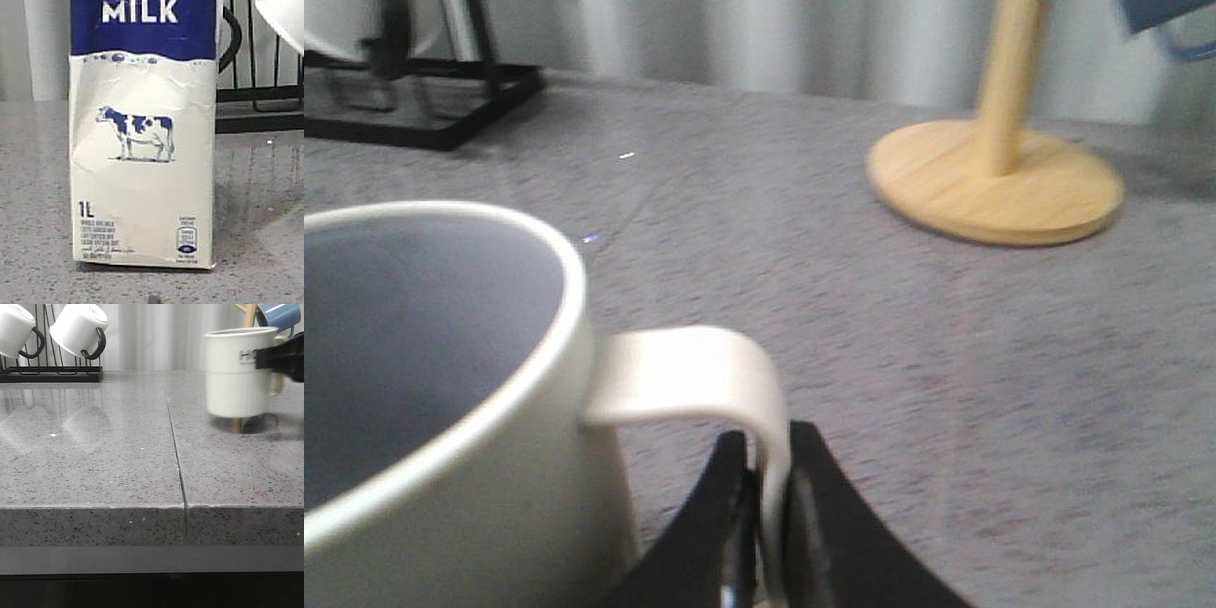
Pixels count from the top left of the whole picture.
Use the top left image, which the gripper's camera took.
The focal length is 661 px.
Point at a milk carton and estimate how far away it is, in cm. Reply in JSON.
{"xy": [142, 93], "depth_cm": 31.6}
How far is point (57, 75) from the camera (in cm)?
76.8
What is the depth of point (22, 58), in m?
0.779
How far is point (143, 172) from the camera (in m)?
0.329
